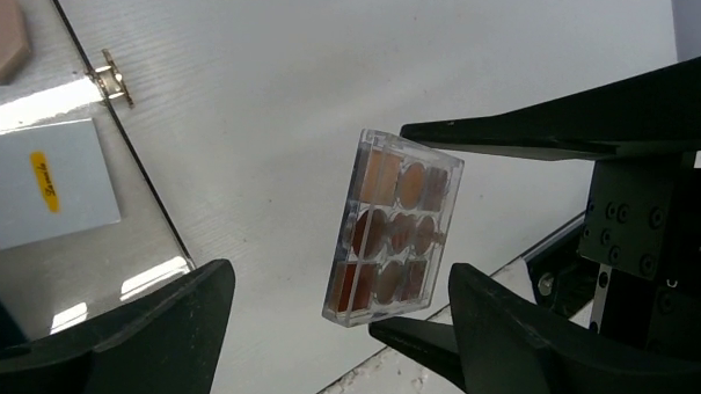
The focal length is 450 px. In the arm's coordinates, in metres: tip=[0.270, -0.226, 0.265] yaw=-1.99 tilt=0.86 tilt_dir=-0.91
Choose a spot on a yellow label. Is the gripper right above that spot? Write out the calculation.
Yellow label: pixel (39, 162)
Where the gripper would land: (202, 196)
Error right in the image ≈ -0.107 m
Error up in the image ≈ 0.029 m
Image right, in the arm's axes = (cos(yaw), sin(yaw)) = (cos(-1.99), sin(-1.99)) = (-0.407, -0.913)
Image up, in the arm's axes = (-sin(yaw), cos(yaw)) = (0.913, -0.407)
Move = error right × image right + error up × image up = -0.107 × (-0.407, -0.913) + 0.029 × (0.913, -0.407) = (0.070, 0.086) m
Target = tip + move = (0.270, -0.226) + (0.070, 0.086) = (0.340, -0.140) m
Length of the move = √(0.070² + 0.086²) = 0.111 m
Lined up (within 0.02 m)? 0.111 ≥ 0.02, so no
